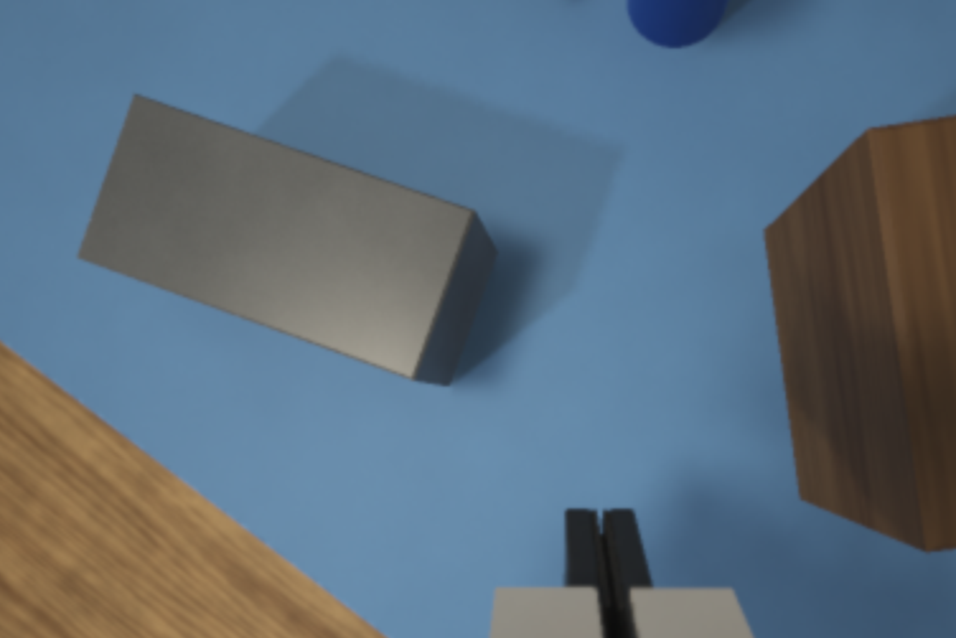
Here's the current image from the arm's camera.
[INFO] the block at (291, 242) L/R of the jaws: left
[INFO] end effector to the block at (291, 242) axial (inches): 2
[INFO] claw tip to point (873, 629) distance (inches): 5
